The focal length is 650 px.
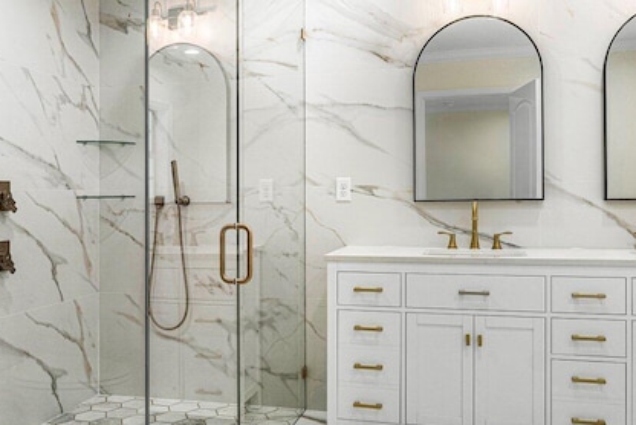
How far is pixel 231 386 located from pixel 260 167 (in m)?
0.90

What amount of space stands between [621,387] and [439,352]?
727mm

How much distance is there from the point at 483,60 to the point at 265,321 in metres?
1.68

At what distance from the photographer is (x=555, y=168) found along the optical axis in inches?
126

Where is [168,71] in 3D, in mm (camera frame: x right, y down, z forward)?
(-428, -406, 1843)

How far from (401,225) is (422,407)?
93cm

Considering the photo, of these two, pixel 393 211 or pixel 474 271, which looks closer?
pixel 474 271

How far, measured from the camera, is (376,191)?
3387mm

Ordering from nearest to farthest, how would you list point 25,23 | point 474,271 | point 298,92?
point 25,23, point 474,271, point 298,92

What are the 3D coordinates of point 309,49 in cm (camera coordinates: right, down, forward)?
(-5, -87, 346)

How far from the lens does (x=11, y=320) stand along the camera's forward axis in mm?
1536

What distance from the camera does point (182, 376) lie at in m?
1.94

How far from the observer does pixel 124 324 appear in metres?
1.69

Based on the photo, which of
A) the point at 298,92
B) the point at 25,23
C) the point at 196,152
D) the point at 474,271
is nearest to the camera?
the point at 25,23

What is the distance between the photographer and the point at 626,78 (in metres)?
3.10

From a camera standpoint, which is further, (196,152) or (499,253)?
(499,253)

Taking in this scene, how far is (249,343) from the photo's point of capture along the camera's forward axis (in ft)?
8.41

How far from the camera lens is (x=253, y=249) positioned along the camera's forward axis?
2569 millimetres

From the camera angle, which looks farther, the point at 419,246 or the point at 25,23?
the point at 419,246

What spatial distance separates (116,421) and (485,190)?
84.6 inches

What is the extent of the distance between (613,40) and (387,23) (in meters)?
1.08

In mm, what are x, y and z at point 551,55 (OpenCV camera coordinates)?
(1134, -764, 3191)

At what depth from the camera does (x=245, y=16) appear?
2.52 metres
